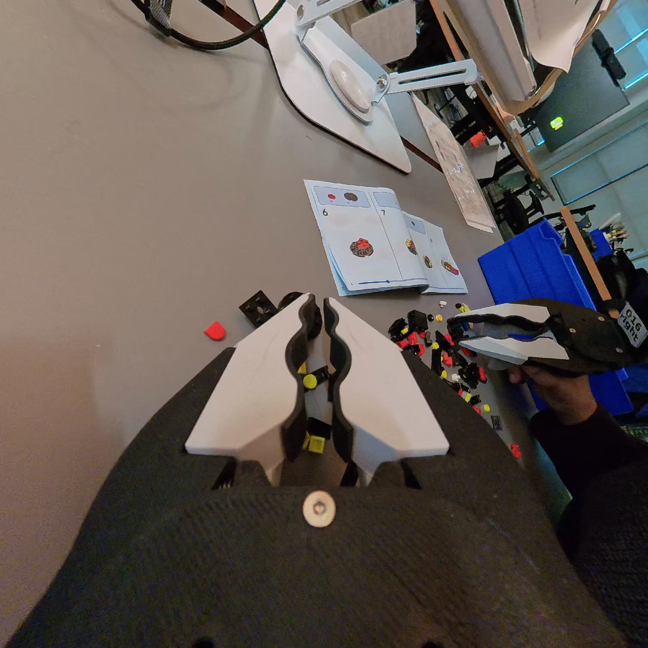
<question>The lone red tile near (215, 331) vs the spot at pixel (452, 638): how much deeper into the scene is the first? A rough figure will do.</question>
<answer>0.09 meters</answer>
<question>The spot at pixel (361, 156) farther than the black square plate near (259, 308) by? A rough figure will do.</question>
<answer>0.16 meters</answer>
<question>How much larger is the depth of the spot at pixel (231, 337) than that of the spot at pixel (280, 355)? A rough figure will do.</question>
<answer>0.05 meters</answer>
